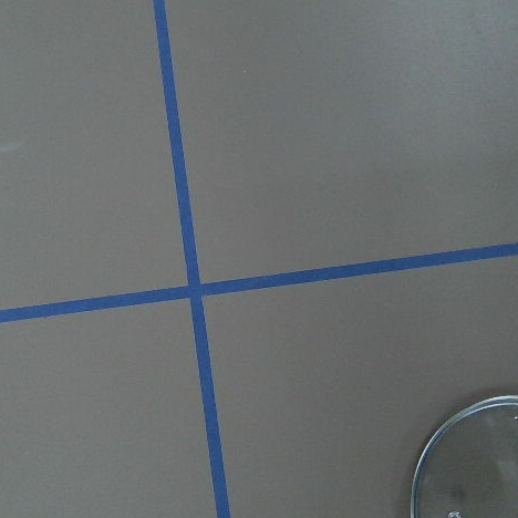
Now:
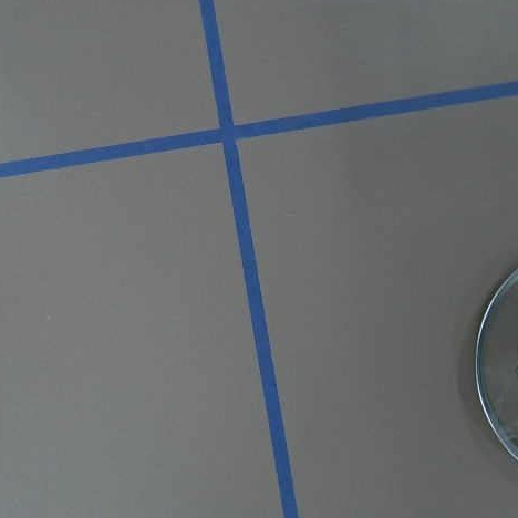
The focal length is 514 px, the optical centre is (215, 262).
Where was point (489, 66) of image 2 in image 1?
[420, 240]
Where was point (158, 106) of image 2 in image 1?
[135, 265]
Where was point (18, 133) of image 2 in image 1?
[12, 285]
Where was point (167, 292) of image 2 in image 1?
[135, 432]
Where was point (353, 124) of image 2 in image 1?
[303, 286]
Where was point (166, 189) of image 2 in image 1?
[139, 338]
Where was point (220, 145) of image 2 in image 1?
[188, 300]
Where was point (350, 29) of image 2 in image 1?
[301, 205]
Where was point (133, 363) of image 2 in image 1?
[100, 498]
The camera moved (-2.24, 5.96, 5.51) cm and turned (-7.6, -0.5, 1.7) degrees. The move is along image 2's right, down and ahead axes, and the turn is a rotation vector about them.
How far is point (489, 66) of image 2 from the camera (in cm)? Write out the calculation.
In image 1: (420, 240)
Lens distortion: small
With the camera's turn undone = (420, 240) rotated by (7.6, 0.5, -1.7) degrees = (427, 164)
Disparity in y = 164 - 66 = 98 px
Pixels from centre = 164 - 262 = -98 px
Depth = (focal length * move down - pixels from centre * move ahead) / disparity = (514 * 5.96 - (-98) * 5.51) / 98 = (3063.44 - (-539.98)) / 98 = 3603.42 / 98 = 36.8 cm
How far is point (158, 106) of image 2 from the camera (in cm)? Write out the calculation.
In image 1: (135, 265)
Lens distortion: small
With the camera's turn undone = (135, 265) rotated by (7.6, 0.5, -1.7) degrees = (138, 199)
Disparity in y = 199 - 106 = 93 px
Pixels from centre = 199 - 262 = -63 px
Depth = (focal length * move down - pixels from centre * move ahead) / disparity = (514 * 5.96 - (-63) * 5.51) / 93 = (3063.44 - (-347.13)) / 93 = 3410.57 / 93 = 36.7 cm
